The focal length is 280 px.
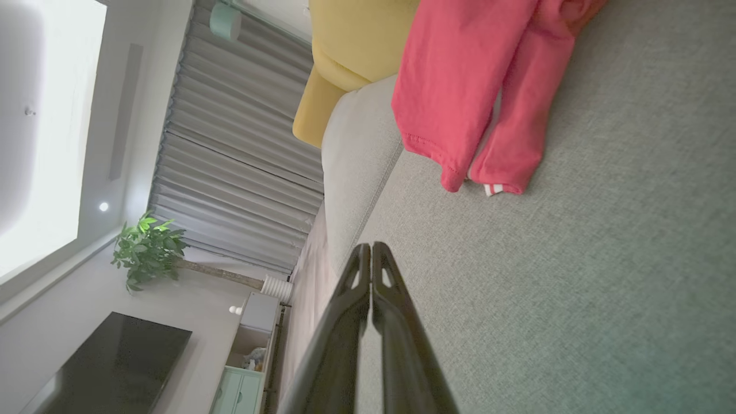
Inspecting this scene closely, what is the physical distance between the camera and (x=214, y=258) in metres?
3.905

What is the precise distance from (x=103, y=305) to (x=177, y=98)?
2.331 meters

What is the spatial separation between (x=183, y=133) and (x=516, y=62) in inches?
161.10

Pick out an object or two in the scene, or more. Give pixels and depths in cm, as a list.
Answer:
- red garment [466, 87]: 19.0 cm
- plant [147, 250]: 293.8 cm
- dark screen [108, 363]: 210.5 cm

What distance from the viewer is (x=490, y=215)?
191mm

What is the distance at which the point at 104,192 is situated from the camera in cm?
311.1

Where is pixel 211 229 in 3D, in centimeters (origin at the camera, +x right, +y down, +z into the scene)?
(-215.6, -1.4, 387.9)

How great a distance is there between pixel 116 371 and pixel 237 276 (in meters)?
1.536

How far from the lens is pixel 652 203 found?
0.114 metres

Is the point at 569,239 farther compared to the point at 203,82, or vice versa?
the point at 203,82

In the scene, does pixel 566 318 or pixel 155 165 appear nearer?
pixel 566 318

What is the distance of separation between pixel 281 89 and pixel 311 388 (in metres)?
3.856

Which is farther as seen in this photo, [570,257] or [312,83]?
[312,83]

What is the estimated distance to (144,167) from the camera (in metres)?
3.353

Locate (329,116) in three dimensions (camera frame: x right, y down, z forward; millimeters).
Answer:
(-378, -1088, 2705)

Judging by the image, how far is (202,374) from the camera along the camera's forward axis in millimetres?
2407

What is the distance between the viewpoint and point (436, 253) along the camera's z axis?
0.229 metres

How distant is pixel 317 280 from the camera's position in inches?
97.12
